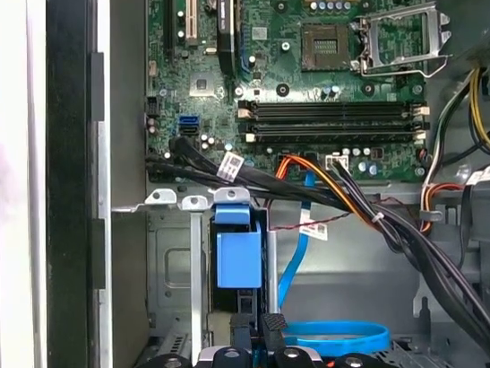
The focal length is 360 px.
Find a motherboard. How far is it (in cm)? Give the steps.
Pixel: (263, 72)
Edge pixels: (148, 78), (424, 78)
Span in the image = 424 - 148 = 276 px
Real span ≈ 24.4 cm
Depth = focal length * real span / span in the image = 360 * 24.4 / 276 = 31.8 cm
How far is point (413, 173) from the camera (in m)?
0.312
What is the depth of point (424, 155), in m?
0.307
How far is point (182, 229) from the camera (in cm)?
32.8
